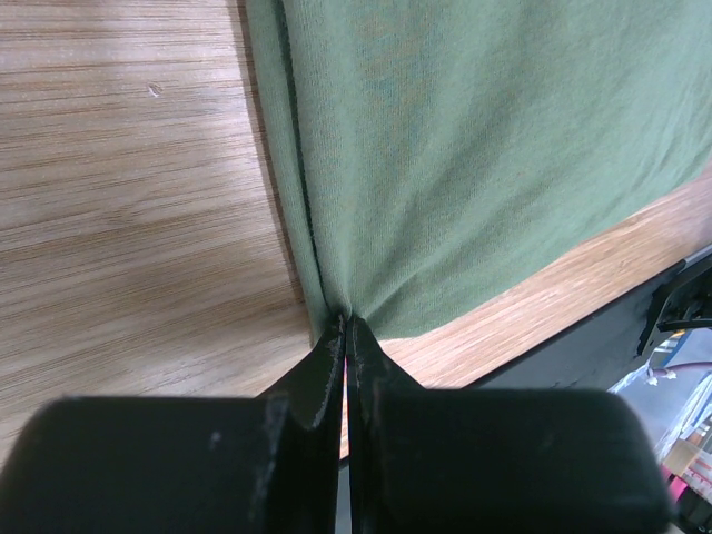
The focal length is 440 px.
<question>Is the surface at (358, 213) at less than 88 mm from the camera?</question>
<answer>No.</answer>
<question>distance from the surface at (614, 289) to the surface at (596, 495)?</question>
<answer>Approximately 310 mm.</answer>
<question>what depth is the surface at (614, 289) at</question>
<answer>Approximately 295 mm.</answer>
